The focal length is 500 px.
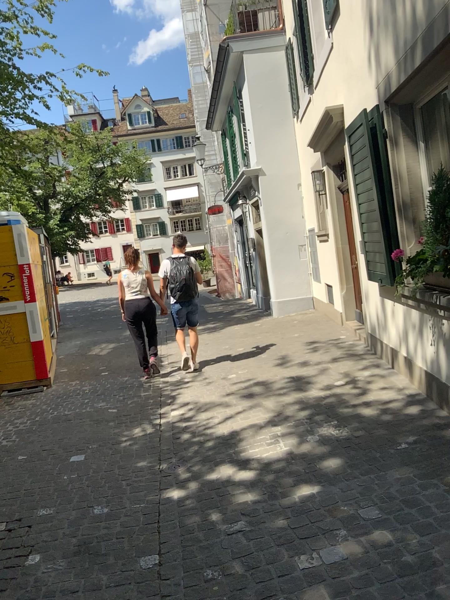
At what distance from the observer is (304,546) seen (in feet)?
7.77

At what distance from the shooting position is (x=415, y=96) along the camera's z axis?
3.80 metres

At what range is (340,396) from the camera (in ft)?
14.4

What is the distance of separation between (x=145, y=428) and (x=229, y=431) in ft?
2.70

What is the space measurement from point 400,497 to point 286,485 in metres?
0.67

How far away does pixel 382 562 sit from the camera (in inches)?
84.9

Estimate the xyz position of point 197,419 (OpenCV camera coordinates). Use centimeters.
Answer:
(-26, 108, 445)

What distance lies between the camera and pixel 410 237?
4.17m

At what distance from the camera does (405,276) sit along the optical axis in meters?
4.25

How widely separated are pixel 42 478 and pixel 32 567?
113 centimetres

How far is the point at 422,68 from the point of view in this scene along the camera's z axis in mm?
3277

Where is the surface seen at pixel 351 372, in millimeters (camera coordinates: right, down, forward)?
(1253, 742, 4988)

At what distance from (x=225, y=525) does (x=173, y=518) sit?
1.13 feet

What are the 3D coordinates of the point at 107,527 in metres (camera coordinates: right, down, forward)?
(-0.67, 1.31, 2.86)

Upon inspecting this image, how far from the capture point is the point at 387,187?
13.7ft

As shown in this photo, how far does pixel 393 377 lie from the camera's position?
4.58 metres

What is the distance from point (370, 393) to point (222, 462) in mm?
1519

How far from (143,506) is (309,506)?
3.38 ft
